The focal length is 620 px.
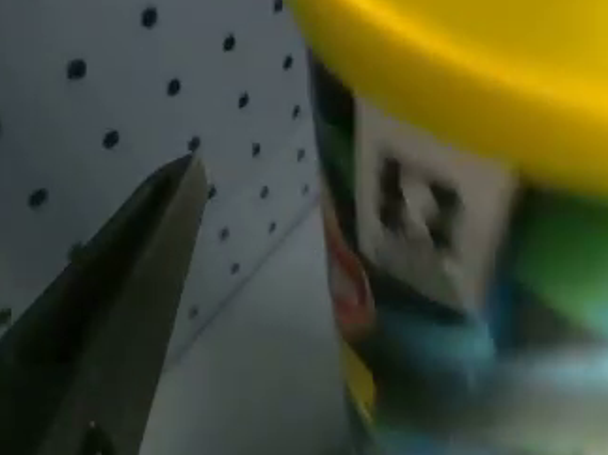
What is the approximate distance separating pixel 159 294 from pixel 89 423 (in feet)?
0.090

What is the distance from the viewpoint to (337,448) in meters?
0.233

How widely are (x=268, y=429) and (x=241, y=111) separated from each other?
119mm

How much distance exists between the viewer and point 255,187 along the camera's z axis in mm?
253

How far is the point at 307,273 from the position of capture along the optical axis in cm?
27.9

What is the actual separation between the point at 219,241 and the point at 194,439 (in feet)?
0.244

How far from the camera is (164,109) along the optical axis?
0.196 m

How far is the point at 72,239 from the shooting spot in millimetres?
191

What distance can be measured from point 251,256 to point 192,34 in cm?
10.6

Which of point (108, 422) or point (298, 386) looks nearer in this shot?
point (108, 422)

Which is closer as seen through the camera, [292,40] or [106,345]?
[106,345]

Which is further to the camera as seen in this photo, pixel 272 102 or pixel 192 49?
pixel 272 102

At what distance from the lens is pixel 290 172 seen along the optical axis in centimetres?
26.9

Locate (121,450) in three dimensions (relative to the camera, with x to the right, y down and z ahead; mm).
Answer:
(-25, 31, 92)

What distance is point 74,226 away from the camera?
0.189 metres

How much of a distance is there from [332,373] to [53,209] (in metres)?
0.123

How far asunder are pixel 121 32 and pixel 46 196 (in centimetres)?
4.8

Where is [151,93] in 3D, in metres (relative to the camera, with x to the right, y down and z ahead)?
(-0.044, -0.040, 0.189)

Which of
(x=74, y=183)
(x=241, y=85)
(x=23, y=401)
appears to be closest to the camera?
(x=23, y=401)

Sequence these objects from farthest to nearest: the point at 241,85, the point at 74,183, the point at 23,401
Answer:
1. the point at 241,85
2. the point at 74,183
3. the point at 23,401

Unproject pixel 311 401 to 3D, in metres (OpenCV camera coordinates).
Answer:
(0.004, 0.068, 0.245)

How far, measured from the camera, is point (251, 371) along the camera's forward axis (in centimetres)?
25.5

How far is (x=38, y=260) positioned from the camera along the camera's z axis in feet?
0.605
